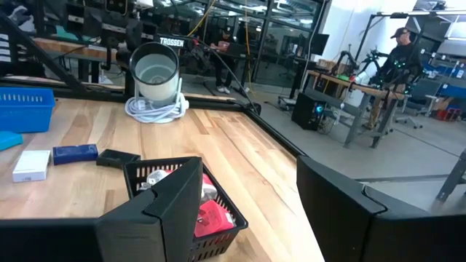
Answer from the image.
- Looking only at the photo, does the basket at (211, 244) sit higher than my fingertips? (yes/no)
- No
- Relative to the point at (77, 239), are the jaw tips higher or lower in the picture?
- Higher
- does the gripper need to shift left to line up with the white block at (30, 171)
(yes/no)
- Yes
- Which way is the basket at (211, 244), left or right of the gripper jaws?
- Left
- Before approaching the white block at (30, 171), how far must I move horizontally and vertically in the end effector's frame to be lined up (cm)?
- Left 29 centimetres / down 11 centimetres
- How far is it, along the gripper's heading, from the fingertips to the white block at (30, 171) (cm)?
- 19 centimetres
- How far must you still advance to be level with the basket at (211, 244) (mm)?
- 97 millimetres
